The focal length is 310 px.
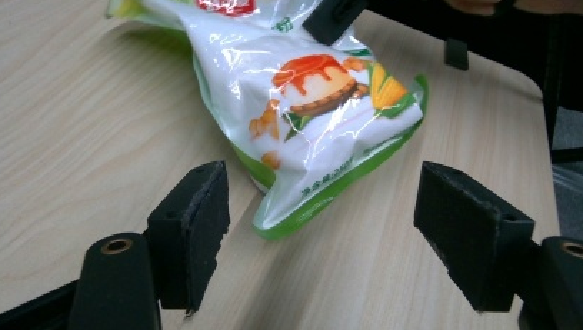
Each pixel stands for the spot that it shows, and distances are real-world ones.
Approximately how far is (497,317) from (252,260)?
0.411 ft

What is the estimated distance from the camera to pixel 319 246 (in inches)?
6.25

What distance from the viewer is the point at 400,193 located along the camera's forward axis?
0.186m

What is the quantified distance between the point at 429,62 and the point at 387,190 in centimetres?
15.3

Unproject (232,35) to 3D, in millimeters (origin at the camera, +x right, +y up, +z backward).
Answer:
(-33, 73, -172)

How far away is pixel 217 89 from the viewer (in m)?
0.156

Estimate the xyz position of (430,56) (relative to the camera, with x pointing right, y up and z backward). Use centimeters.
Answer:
(12.7, 9.9, -27.9)

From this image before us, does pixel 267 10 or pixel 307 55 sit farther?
pixel 267 10

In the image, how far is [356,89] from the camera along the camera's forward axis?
15.8 cm

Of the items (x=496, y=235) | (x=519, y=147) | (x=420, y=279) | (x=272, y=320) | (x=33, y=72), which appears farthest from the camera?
(x=519, y=147)

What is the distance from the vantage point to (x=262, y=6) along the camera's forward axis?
20.6 cm

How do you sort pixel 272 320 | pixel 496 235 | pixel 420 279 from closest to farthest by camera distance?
pixel 496 235
pixel 272 320
pixel 420 279

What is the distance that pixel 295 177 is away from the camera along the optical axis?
0.140 meters

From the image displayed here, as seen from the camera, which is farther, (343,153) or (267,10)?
(267,10)

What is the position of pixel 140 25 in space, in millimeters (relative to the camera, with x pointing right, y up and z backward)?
(-115, 107, -235)

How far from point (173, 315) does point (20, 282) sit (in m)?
0.064

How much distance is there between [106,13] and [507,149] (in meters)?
0.304

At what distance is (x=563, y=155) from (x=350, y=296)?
1.305 meters

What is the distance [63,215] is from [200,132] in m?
0.080

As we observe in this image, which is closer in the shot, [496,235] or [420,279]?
[496,235]

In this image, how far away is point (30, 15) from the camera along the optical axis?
0.220m

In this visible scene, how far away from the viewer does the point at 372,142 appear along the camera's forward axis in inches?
5.97

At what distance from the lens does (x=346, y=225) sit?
0.552 feet
